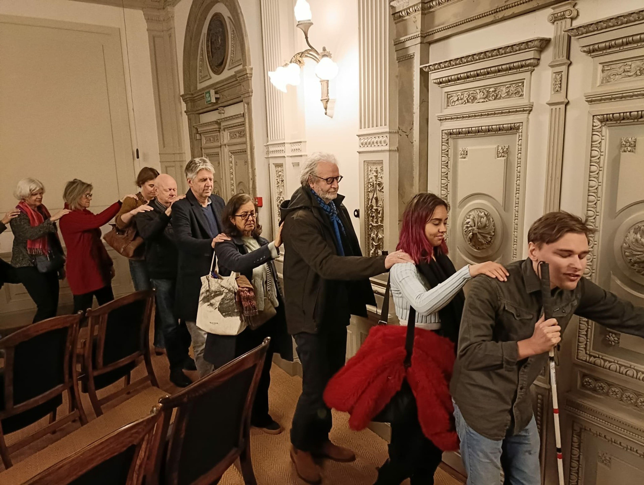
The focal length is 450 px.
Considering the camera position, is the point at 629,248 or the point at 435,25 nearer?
the point at 629,248

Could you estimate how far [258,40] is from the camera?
3611 mm

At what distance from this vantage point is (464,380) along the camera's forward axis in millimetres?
1528

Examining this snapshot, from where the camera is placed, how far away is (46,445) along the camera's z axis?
106 inches

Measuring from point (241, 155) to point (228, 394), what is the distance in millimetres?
2875

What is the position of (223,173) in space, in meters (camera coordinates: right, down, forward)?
(-1.04, -0.72, 4.67)

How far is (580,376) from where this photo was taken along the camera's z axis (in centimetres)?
191

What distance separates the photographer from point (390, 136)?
2.49 meters

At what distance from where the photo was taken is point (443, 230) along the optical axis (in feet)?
5.62

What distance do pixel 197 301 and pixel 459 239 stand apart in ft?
5.40

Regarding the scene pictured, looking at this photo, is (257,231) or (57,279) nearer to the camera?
(257,231)

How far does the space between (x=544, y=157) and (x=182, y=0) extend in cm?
456

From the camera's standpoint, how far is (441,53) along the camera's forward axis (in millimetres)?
2240

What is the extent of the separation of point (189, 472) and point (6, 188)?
4477mm

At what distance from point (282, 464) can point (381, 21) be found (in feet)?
8.24

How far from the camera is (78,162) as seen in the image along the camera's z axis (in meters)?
5.13

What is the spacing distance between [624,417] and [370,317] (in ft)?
4.61

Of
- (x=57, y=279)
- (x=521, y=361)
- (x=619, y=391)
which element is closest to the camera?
(x=521, y=361)

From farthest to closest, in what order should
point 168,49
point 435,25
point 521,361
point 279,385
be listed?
point 168,49, point 279,385, point 435,25, point 521,361

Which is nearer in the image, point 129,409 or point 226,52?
point 129,409

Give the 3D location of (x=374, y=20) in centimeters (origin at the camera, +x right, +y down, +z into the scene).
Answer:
(29, -124, 249)

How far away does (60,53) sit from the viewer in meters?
4.90

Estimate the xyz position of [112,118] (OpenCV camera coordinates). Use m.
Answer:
(-2.47, -1.46, 5.25)
